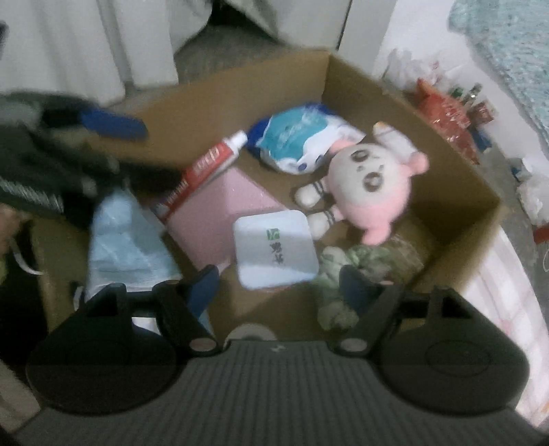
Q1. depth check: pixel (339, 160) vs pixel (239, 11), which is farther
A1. pixel (239, 11)

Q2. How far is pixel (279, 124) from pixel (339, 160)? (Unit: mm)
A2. 83

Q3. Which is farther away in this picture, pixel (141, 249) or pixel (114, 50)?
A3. pixel (114, 50)

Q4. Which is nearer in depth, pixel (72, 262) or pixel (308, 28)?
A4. pixel (72, 262)

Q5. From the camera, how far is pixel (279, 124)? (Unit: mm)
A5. 288

